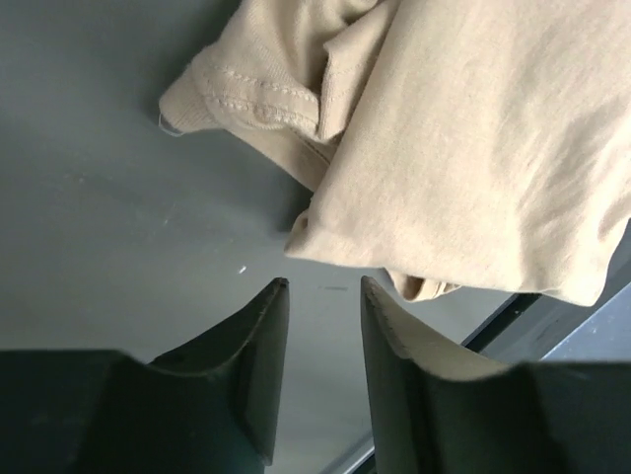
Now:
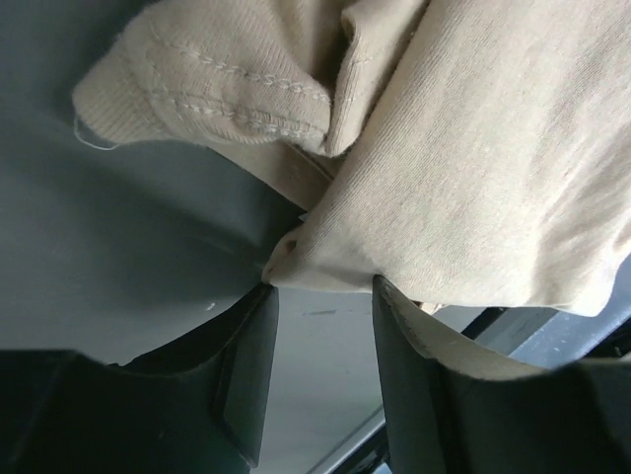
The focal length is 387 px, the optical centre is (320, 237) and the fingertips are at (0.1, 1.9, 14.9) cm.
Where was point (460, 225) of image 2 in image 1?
[436, 202]
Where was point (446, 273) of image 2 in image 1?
[433, 248]
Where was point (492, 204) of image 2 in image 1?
[460, 185]
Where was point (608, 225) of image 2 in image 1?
[577, 211]
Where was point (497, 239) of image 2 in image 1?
[471, 217]
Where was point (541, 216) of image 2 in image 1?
[515, 202]
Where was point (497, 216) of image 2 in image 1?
[467, 196]
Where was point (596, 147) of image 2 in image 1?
[552, 141]
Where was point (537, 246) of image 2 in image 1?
[519, 231]
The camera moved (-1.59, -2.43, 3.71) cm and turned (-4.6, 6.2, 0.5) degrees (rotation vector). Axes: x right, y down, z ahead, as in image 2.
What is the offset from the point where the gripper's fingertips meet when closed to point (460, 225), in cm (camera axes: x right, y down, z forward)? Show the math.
Match in image 1: (436, 202)
Lens distortion: small
Corrected for the turn = (436, 202) rotated by (4.6, -6.2, -0.5) degrees = (392, 171)
Disparity in x = 392 - 460 = -68 px
Pixels from centre = 392 - 320 = 72 px
Depth = (focal length * move right - pixels from centre * move ahead) / disparity = (387 * (-1.59) - 72 * 3.71) / (-68) = (-615.33 - 267.12) / (-68) = -882.45 / (-68) = 13.0 cm
Right of the camera = (x - centre x) * depth / focal length = (460 - 320) * 13.0 / 387 = 4.7 cm
Down from the camera = (y - centre y) * depth / focal length = (225 - 237) * 13.0 / 387 = -0.4 cm
From the fingertips = (right, down, depth) - fingertips = (4.7, -0.4, 13.0) - (0.1, 1.9, 14.9) = (4.6, -2.3, -1.9) cm
If I closed now, would that point be between the fingertips? no
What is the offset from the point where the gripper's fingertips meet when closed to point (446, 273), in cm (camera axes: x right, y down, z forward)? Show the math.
Match in image 1: (433, 248)
Lens distortion: small
Corrected for the turn = (433, 248) rotated by (4.6, -6.2, -0.5) degrees = (389, 216)
Disparity in x = 389 - 446 = -57 px
Pixels from centre = 389 - 320 = 69 px
Depth = (focal length * move right - pixels from centre * move ahead) / disparity = (387 * (-1.59) - 69 * 3.71) / (-57) = (-615.33 - 255.99) / (-57) = -871.32 / (-57) = 15.3 cm
Right of the camera = (x - centre x) * depth / focal length = (446 - 320) * 15.3 / 387 = 5.0 cm
Down from the camera = (y - centre y) * depth / focal length = (273 - 237) * 15.3 / 387 = 1.4 cm
From the fingertips = (right, down, depth) - fingertips = (5.0, 1.4, 15.3) - (0.1, 1.9, 14.9) = (4.9, -0.5, 0.4) cm
If I closed now, would that point be between the fingertips? maybe
